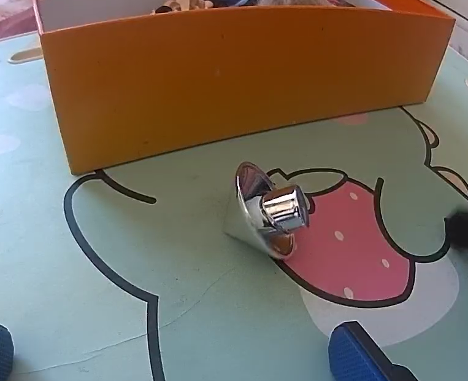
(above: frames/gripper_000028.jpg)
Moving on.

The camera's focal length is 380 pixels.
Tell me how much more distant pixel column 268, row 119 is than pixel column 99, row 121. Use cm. 4.4
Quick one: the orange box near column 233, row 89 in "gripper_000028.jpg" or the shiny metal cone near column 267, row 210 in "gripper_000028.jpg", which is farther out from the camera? orange box
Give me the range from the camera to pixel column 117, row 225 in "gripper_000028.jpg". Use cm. 13.7
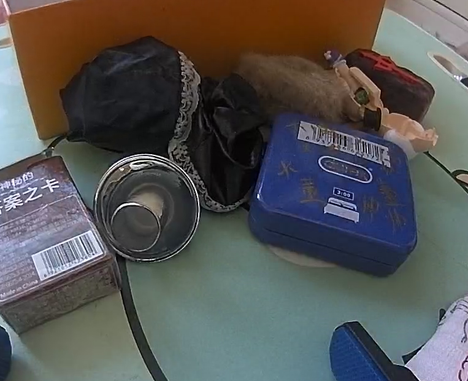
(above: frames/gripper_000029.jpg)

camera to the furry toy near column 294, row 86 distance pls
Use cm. 17.4
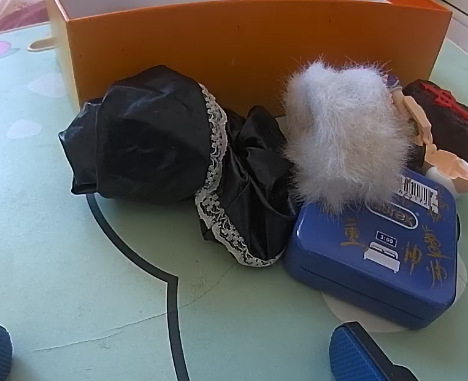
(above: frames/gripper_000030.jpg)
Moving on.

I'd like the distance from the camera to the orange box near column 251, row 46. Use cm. 15.2
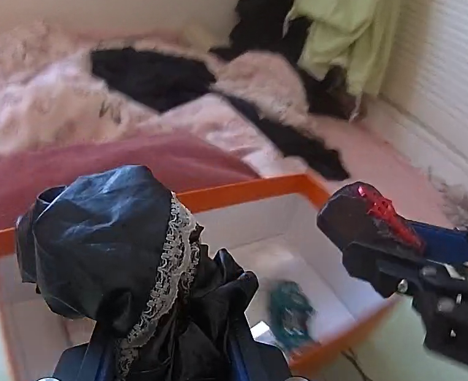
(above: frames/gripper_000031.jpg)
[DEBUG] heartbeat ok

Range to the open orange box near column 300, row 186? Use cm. 30.2
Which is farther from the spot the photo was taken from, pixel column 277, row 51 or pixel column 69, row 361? pixel column 277, row 51
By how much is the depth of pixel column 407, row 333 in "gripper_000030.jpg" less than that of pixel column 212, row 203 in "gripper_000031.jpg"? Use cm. 13.8
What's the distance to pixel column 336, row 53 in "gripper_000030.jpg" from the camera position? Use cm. 17.7
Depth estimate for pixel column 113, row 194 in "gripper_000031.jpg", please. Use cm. 10.0
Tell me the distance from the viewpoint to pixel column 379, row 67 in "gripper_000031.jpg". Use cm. 95.6
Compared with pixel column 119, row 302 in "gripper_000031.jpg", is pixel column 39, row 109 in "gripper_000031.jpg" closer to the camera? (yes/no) No
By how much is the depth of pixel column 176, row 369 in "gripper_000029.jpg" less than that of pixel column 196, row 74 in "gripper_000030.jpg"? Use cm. 4.9
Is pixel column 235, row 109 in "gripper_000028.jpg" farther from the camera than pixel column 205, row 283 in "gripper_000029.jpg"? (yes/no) Yes
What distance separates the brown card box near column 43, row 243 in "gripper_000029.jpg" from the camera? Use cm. 10.3
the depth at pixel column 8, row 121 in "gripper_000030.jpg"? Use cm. 17.6
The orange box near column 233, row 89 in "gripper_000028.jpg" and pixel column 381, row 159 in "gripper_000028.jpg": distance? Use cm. 8.4
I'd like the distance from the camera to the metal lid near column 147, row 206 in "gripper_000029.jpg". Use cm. 12.4
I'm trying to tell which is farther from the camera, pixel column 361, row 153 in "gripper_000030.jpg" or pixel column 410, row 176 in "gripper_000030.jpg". pixel column 410, row 176 in "gripper_000030.jpg"
